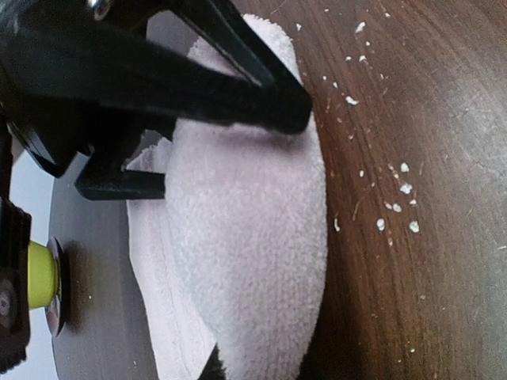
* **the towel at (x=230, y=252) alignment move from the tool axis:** left 0.9 cm; up 4.7 cm
